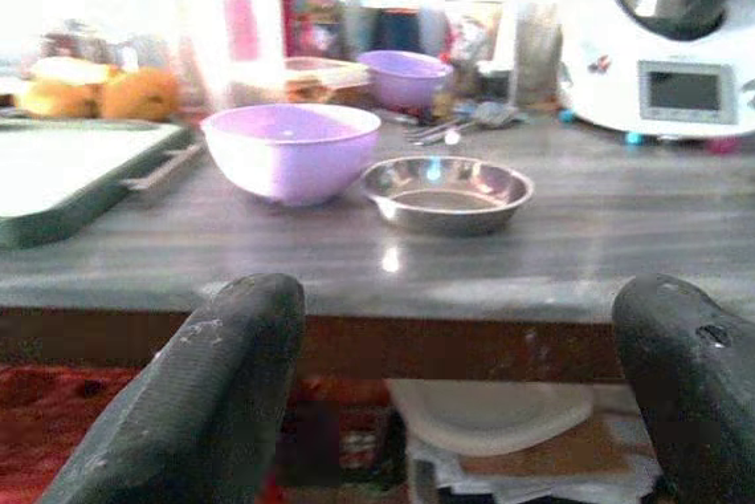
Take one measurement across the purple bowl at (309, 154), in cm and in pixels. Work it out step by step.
True size ≈ 12.5 cm
Edges: (211, 154), (371, 154)
Apparent size = 371 - 211 = 160 px
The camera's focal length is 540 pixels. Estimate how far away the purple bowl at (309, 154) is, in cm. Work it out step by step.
Depth = focal length * true size / apparent size = 540 * 12.5 / 160 = 42.2 cm
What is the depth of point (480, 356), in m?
0.36
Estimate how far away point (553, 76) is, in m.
0.90
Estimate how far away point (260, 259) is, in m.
0.36
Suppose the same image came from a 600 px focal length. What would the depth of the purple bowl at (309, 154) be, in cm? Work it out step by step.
Depth = focal length * true size / apparent size = 600 * 12.5 / 160 = 46.9 cm
